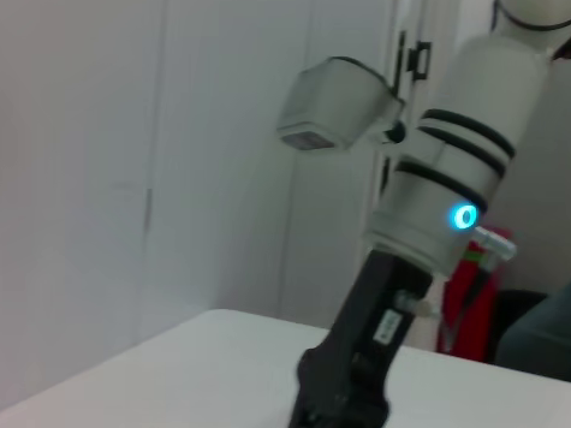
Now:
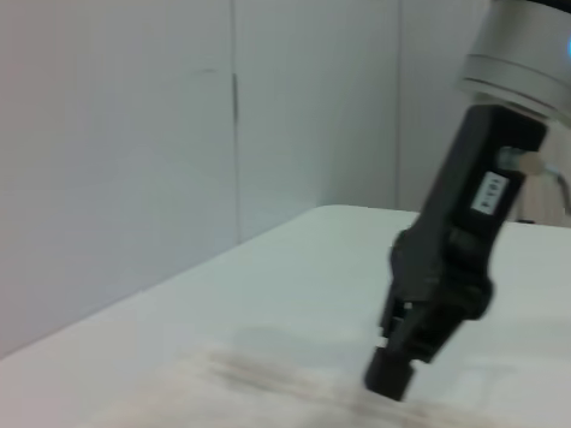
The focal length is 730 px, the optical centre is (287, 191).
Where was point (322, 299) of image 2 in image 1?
[216, 407]
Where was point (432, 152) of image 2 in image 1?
[315, 259]
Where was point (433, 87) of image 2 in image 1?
[319, 200]
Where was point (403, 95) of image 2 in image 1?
[293, 207]
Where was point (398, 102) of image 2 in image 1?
[288, 213]
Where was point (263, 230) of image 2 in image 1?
[158, 332]
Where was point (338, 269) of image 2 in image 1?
[230, 376]
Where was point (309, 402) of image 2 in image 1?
out of view
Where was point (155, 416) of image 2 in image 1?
out of view
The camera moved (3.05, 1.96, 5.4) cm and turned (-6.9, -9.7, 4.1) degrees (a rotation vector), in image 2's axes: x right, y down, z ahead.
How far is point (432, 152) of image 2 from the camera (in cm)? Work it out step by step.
Same point in image 1: (315, 259)
Lens distortion: small
Without the rotation = (315, 259) rotated by (6.9, 9.7, -4.1) degrees = (442, 165)
Disparity in y = 165 - 152 = 13 px
Pixels from centre = 165 - 191 = -26 px
Depth = (focal length * move down - pixels from centre * move ahead) / disparity = (730 * 1.96 - (-26) * 5.4) / 13 = (1430.8 - (-140.4)) / 13 = 1571.2 / 13 = 120.9 cm
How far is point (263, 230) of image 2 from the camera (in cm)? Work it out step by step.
Same point in image 1: (158, 332)
Lens distortion: small
Without the rotation = (158, 332) rotated by (6.9, 9.7, -4.1) degrees = (291, 245)
Disparity in x = 291 - 263 = 28 px
Pixels from centre = 291 - 287 = 4 px
Depth = (focal length * move right - pixels from centre * move ahead) / disparity = (730 * 3.05 - 4 * 5.4) / 28 = (2226.5 - 21.6) / 28 = 2204.9 / 28 = 78.7 cm
